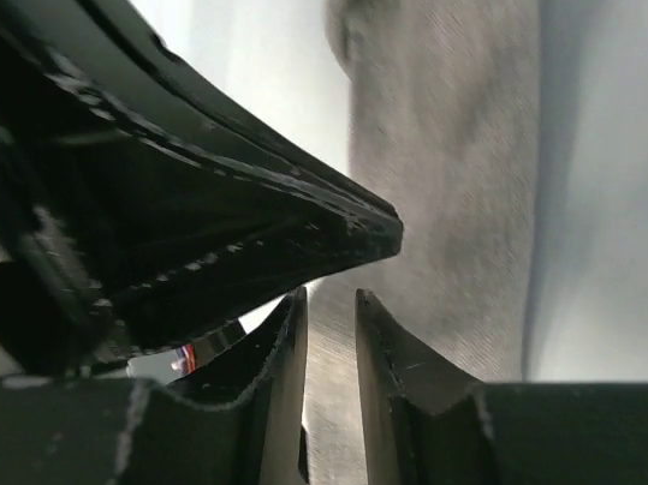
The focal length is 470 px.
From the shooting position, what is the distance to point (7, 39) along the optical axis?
0.229 ft

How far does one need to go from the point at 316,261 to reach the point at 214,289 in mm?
31

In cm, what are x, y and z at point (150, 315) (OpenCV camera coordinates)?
(-4.3, 1.8, 11.7)

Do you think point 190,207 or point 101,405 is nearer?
point 101,405

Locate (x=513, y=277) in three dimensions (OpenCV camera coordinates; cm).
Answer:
(6.9, 1.3, 16.9)

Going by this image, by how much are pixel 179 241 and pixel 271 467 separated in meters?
0.061

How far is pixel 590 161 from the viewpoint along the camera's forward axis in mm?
141

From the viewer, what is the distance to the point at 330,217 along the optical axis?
5.14 inches

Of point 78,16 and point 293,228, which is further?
point 293,228

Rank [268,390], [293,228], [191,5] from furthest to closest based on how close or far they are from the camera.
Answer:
[191,5], [293,228], [268,390]

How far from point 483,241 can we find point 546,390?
150 millimetres

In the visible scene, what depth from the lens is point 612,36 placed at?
0.129 metres

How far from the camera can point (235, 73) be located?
31.2 cm

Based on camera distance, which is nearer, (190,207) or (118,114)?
(118,114)

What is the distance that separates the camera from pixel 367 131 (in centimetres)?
20.7

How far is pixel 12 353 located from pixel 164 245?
38 mm

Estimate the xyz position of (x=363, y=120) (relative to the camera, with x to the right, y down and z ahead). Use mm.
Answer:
(17, -54, 208)

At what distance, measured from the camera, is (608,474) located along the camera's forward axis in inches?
1.18

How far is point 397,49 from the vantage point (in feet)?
0.619

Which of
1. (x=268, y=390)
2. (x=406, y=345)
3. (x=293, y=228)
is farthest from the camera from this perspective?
(x=293, y=228)

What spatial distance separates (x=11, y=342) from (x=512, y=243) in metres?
0.151

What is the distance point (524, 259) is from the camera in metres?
0.165

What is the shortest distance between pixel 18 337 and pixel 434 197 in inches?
5.70
